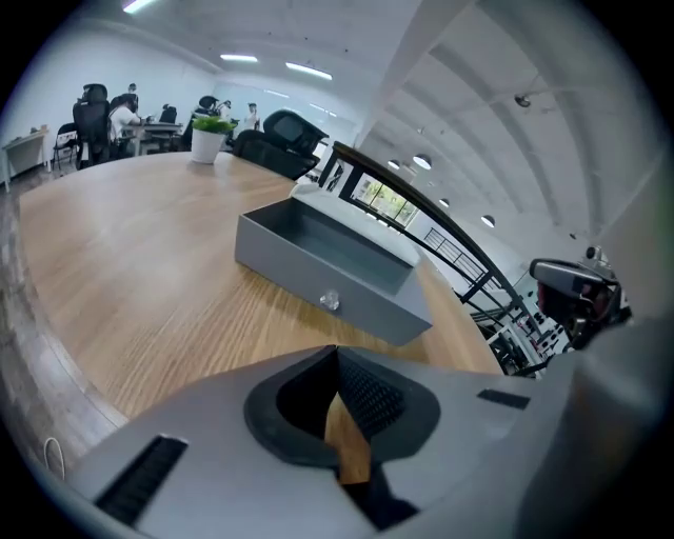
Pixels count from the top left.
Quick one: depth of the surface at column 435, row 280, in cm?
Approximately 56.2 cm.

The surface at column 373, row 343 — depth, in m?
Approximately 0.180 m.

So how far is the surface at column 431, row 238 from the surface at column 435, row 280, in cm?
Approximately 671.6 cm.

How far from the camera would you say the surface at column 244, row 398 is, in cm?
Approximately 4.3 cm.

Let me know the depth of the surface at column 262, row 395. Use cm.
Approximately 4.7 cm.

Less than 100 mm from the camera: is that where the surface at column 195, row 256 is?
No.

